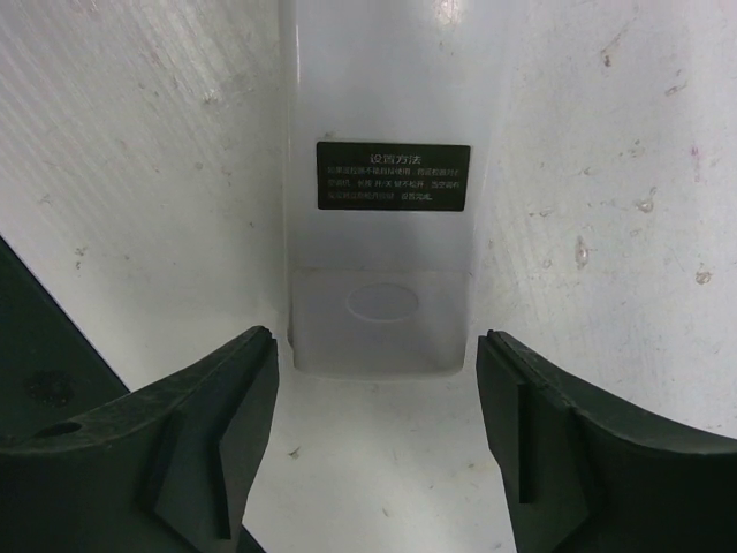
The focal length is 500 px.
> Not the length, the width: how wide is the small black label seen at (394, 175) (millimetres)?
Close to 16 millimetres.
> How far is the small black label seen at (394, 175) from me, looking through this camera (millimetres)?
The small black label seen at (394, 175) sits about 122 millimetres away.
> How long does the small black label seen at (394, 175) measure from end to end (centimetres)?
Roughly 3.7 centimetres.
